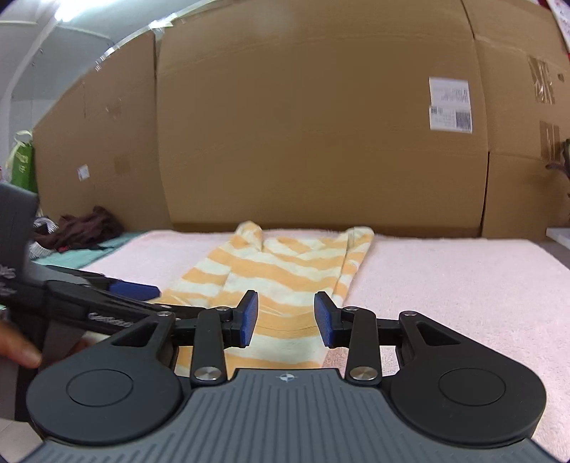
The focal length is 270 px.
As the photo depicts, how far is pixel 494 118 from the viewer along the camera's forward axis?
10.77 inches

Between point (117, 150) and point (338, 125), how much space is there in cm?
53.2

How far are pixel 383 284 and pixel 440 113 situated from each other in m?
0.259

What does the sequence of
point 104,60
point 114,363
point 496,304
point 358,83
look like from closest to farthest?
point 114,363, point 496,304, point 358,83, point 104,60

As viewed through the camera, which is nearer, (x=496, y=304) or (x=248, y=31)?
(x=496, y=304)

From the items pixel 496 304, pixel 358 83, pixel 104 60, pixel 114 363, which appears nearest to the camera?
pixel 114 363

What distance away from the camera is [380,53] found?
307mm

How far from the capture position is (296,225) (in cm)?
44.6

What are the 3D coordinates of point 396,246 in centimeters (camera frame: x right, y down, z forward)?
(14.9, 1.5, 34.4)

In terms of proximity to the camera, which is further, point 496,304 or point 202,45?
point 202,45

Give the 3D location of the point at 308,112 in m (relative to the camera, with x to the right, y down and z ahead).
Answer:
(0.032, -0.189, 0.374)

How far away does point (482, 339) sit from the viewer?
15.3 centimetres

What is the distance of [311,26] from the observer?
0.326 meters

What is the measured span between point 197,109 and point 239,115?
0.308 ft

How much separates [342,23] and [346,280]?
38.1 centimetres

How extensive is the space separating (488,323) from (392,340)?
158mm

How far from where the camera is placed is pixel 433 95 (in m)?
0.300

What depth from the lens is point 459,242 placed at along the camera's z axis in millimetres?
331

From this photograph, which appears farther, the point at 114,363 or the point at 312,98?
the point at 312,98

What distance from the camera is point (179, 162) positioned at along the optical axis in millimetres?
483

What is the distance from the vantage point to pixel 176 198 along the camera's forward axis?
513 mm

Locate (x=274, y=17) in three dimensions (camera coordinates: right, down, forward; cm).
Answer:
(-2.2, -37.3, 33.6)

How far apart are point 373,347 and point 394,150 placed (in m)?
0.344
